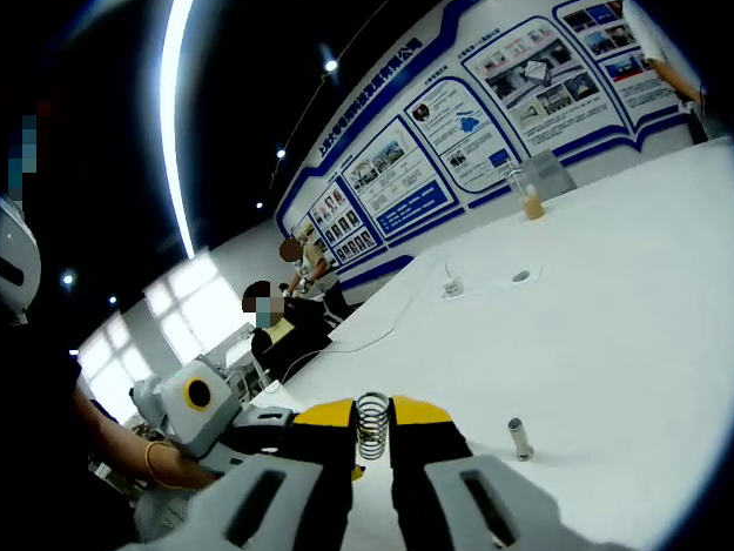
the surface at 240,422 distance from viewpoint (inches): 6.6
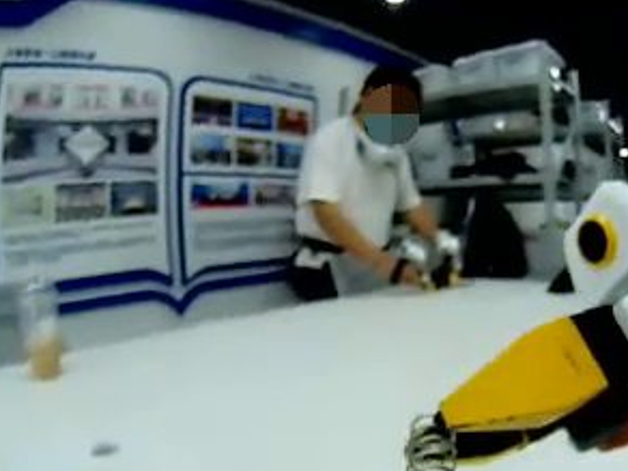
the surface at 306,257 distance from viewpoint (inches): 67.3
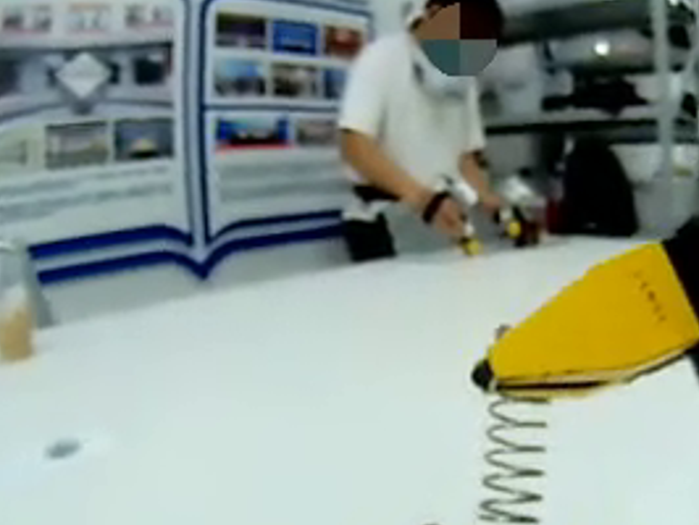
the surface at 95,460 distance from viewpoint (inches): 16.6
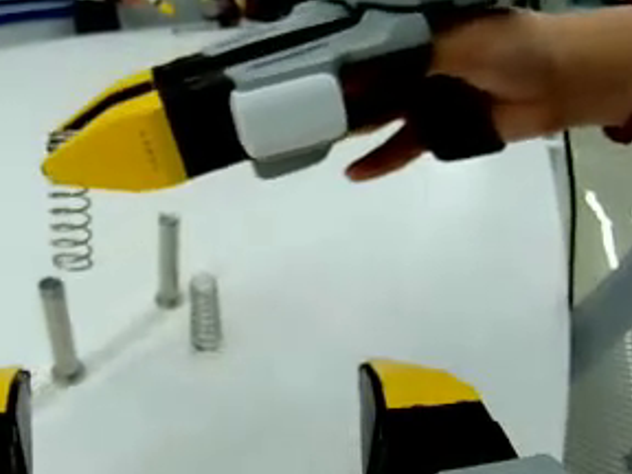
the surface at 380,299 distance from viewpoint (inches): 11.7
